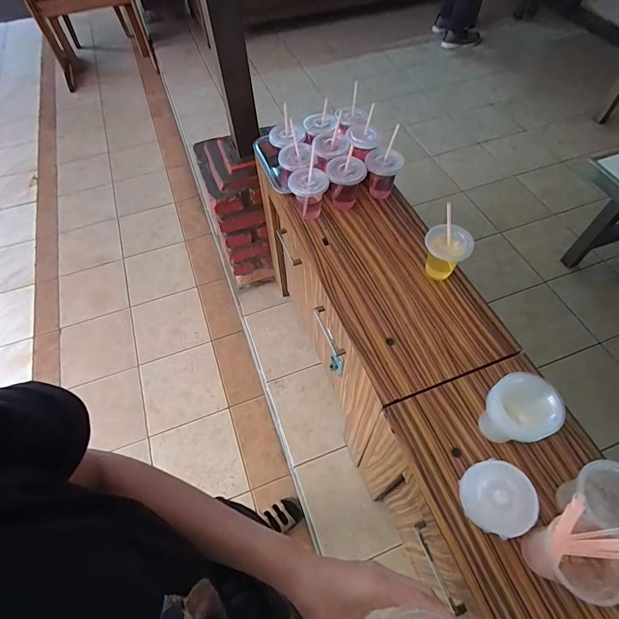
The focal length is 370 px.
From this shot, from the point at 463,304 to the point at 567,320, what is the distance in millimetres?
822

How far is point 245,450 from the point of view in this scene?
1284mm

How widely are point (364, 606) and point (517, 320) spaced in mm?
1324

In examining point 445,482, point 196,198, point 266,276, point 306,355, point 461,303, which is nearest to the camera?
point 445,482

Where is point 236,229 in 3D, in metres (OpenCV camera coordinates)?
(-0.242, -0.265, 1.232)

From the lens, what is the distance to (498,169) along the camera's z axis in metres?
1.81

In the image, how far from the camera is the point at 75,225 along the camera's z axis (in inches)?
66.93

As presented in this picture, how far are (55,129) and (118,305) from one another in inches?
41.40

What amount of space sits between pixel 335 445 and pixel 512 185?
147.3 cm

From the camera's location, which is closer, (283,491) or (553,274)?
(283,491)

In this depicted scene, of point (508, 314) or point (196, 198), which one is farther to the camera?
point (196, 198)

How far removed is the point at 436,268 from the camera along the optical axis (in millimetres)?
771

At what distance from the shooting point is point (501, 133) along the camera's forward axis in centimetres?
192.4

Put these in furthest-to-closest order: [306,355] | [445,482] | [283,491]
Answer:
[306,355]
[283,491]
[445,482]

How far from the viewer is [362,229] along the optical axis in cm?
87.6

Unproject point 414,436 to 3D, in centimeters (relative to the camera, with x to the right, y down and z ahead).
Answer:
(17.7, 21.4, 62.4)

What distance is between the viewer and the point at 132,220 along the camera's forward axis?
1.73 m

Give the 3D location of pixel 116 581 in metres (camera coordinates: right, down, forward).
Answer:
(-0.105, 0.148, 0.201)

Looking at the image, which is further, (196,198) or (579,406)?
(196,198)

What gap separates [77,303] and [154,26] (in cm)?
165.5

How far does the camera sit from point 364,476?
42.05 inches

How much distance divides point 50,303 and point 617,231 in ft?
7.35

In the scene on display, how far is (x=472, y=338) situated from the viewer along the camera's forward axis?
2.341 ft
